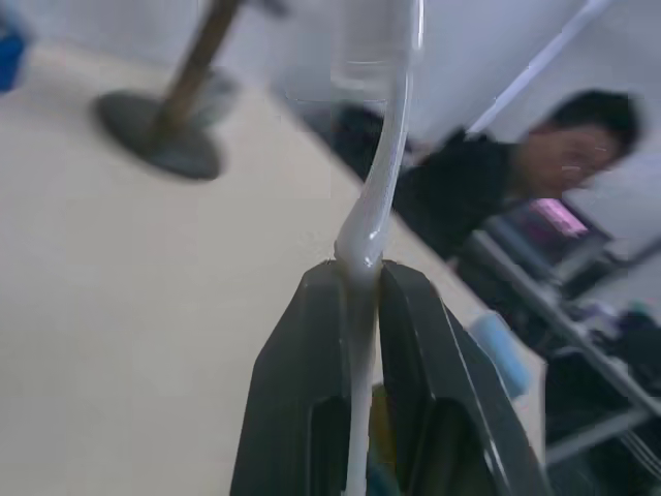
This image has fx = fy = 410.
Prompt: depth from camera for the point at 99,94
Answer in centimeters.
Response: About 44.3 cm.

Prompt: depth from camera for the point at 344,305
Answer in centimeters.
Response: About 7.3 cm.

Prompt: depth from camera for the point at 114,137
Answer in centimeters.
Response: About 41.2 cm.

